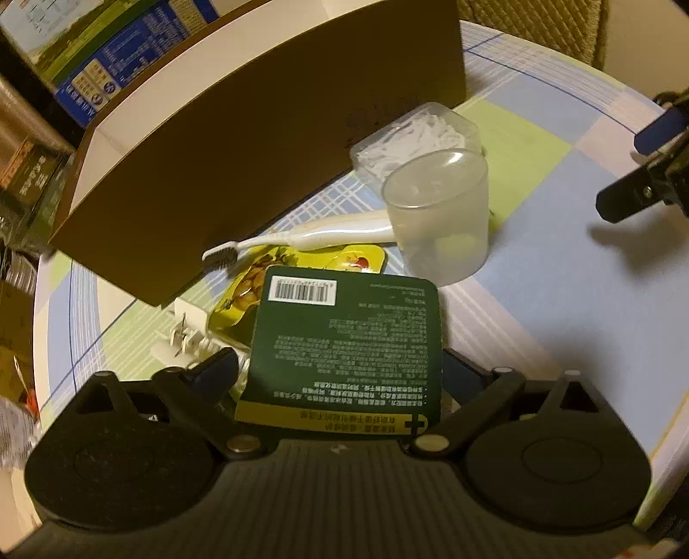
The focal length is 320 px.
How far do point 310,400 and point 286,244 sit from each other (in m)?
0.116

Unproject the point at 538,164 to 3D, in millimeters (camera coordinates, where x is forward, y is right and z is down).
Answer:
(197, 150, -82)

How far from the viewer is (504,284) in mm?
170

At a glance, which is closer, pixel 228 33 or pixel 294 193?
pixel 294 193

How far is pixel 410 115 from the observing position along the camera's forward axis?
0.222 metres

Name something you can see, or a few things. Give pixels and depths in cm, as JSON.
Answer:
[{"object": "brown cardboard box", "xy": [241, 164], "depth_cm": 19.9}, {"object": "dark green packet", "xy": [345, 343], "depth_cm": 14.6}]

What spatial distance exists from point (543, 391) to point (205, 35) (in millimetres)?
450

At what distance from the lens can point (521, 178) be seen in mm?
197

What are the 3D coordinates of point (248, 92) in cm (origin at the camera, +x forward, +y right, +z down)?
(16.3, -5.3, -10.7)

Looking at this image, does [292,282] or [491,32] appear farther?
[491,32]

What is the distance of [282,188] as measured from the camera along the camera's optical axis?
232 millimetres

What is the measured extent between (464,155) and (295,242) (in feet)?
0.407

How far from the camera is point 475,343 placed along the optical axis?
0.530ft

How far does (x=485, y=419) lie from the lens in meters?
0.068

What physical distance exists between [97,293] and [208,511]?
375mm

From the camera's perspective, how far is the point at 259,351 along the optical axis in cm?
14.2

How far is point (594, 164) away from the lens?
0.586 ft
